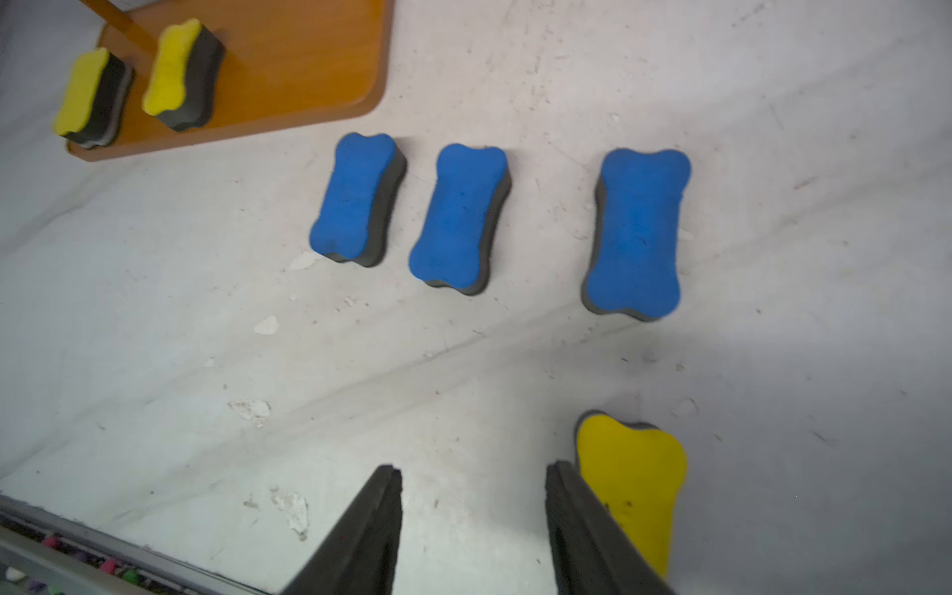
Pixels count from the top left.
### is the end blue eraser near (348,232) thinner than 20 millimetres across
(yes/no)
no

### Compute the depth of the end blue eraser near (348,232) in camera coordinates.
It's about 17.9 centimetres away.

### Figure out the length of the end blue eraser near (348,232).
6.9 centimetres or so.

